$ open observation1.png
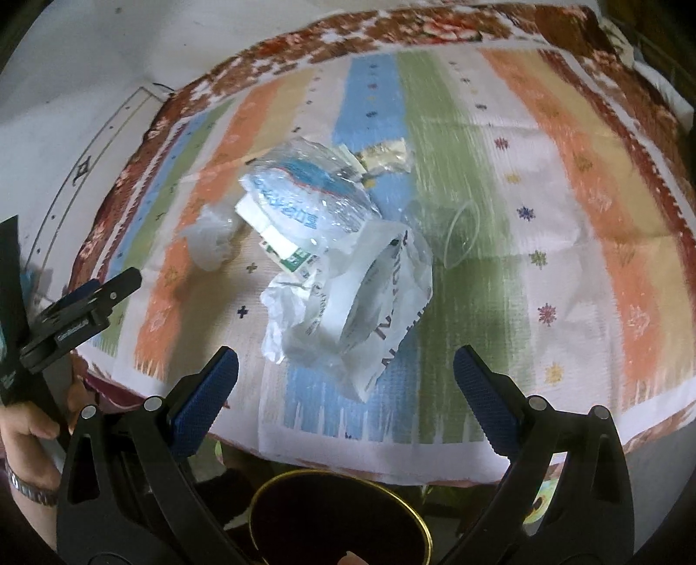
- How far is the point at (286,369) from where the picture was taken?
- 25.0 cm
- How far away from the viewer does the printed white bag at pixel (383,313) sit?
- 17.6 cm
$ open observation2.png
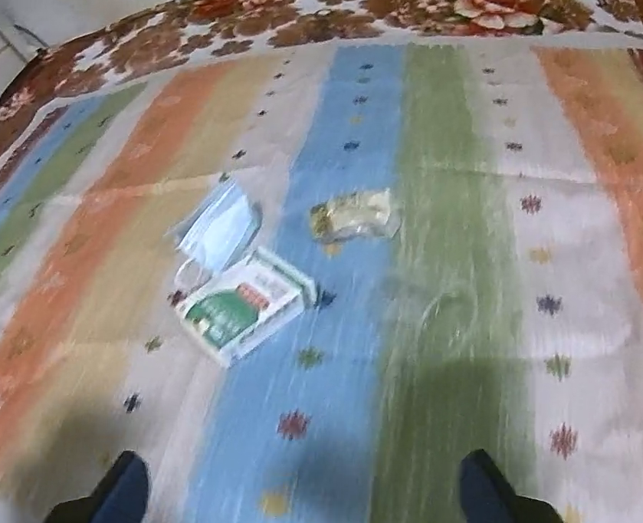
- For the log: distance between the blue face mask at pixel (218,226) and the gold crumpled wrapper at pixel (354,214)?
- 12.5 cm
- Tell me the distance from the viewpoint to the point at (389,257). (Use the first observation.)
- 19.8 cm
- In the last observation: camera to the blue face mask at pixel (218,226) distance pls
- 43.4 cm
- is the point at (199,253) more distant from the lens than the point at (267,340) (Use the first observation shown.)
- Yes
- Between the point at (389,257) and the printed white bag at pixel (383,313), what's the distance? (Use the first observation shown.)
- 4.5 cm
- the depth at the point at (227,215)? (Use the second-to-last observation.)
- 33.3 cm
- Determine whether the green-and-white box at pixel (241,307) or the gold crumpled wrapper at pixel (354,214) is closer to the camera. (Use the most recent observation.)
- The green-and-white box
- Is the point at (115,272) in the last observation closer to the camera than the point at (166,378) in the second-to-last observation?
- No
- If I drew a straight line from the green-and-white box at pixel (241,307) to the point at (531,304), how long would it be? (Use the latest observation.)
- 23.4 cm
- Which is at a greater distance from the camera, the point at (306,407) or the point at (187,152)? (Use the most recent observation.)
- The point at (187,152)
